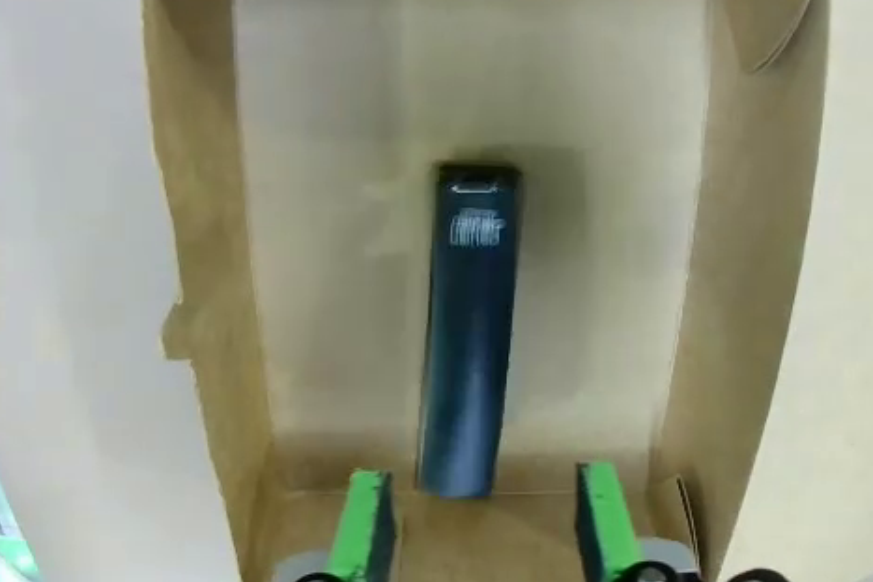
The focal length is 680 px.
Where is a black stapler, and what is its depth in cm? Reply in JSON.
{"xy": [472, 330], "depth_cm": 23.5}
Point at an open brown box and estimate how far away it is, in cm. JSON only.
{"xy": [202, 283], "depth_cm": 21.0}
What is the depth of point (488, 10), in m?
0.23
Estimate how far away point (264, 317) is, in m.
0.28
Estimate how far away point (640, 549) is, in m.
0.12
